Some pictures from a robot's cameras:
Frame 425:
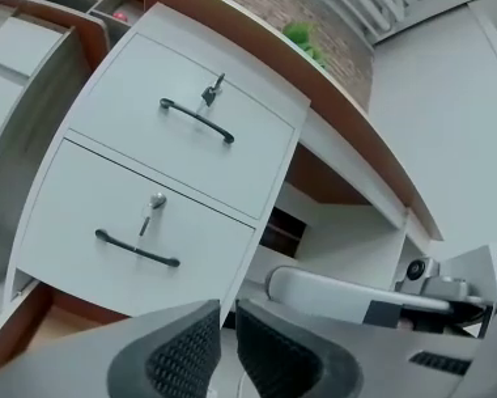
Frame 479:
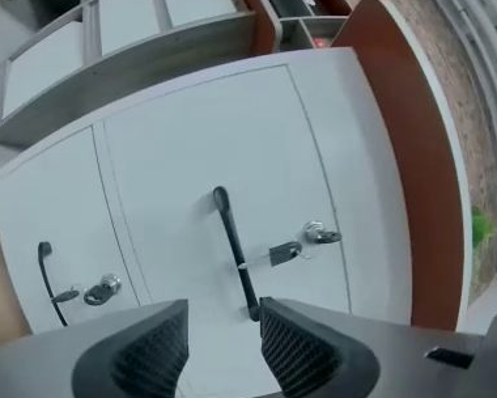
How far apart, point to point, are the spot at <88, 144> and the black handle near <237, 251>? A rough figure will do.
~16 cm
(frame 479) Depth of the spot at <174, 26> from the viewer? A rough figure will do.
Looks like 28 cm.
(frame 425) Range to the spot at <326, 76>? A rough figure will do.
Depth: 30 cm.
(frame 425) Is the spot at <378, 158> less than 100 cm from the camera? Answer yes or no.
Yes.
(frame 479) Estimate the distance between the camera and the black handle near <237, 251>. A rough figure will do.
It's 14 cm away.
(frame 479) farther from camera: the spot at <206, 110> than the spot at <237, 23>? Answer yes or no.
No.
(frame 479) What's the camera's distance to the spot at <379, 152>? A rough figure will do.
The spot at <379, 152> sits about 17 cm away.
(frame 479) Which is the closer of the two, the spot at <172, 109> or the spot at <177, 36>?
The spot at <172, 109> is nearer.
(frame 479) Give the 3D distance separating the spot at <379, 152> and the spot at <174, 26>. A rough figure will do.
About 39 cm.
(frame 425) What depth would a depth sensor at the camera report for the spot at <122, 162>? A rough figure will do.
About 22 cm from the camera.
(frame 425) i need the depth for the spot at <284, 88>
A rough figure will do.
About 33 cm.
